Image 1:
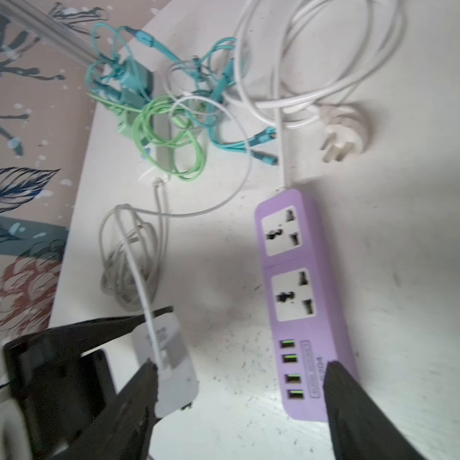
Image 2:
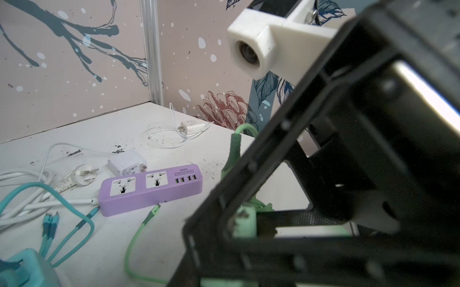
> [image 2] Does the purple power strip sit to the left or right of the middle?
left
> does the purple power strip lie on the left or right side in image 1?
right
